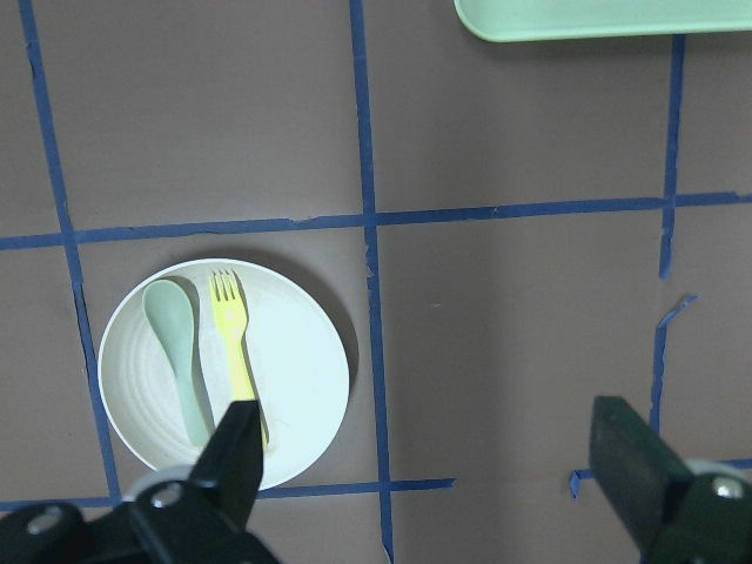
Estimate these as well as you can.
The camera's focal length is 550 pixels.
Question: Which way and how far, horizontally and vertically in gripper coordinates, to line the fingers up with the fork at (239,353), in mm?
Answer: You'd move 138 millimeters to the left and 80 millimeters down.

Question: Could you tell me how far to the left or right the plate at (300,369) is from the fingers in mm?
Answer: That's 89 millimeters to the left.

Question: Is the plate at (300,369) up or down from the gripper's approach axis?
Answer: The gripper should go down.

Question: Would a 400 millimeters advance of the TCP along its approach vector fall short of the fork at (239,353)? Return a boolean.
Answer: false

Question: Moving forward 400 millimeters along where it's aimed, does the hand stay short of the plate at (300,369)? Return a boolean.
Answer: false

